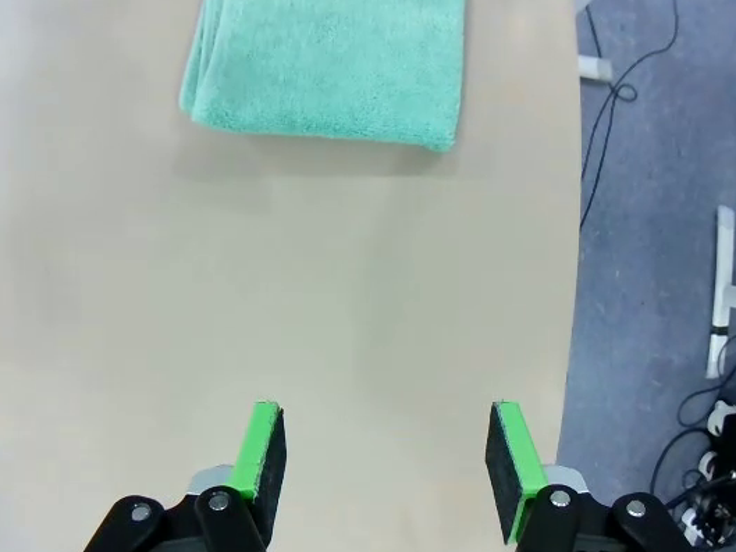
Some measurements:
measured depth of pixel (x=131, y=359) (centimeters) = 33.1
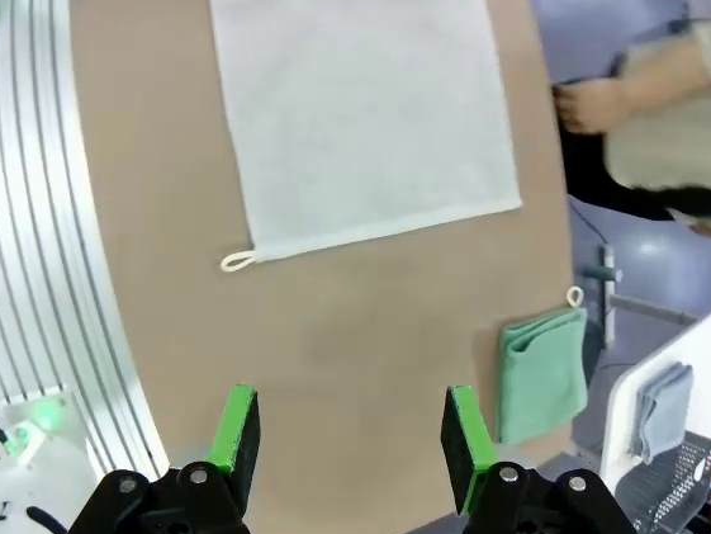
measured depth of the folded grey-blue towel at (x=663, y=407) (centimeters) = 74.5
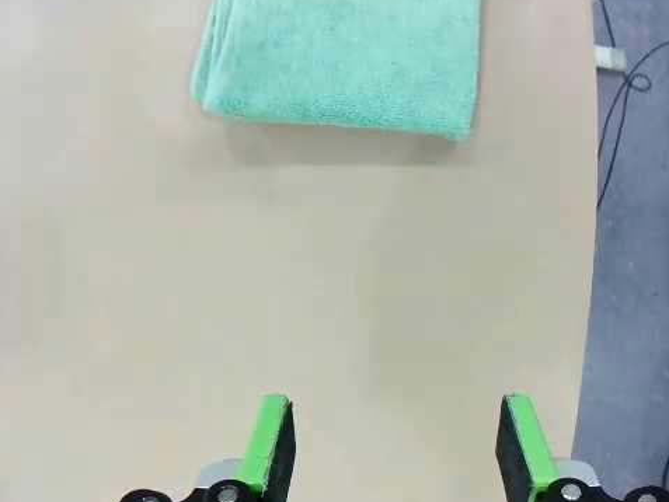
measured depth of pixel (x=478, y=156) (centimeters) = 31.8
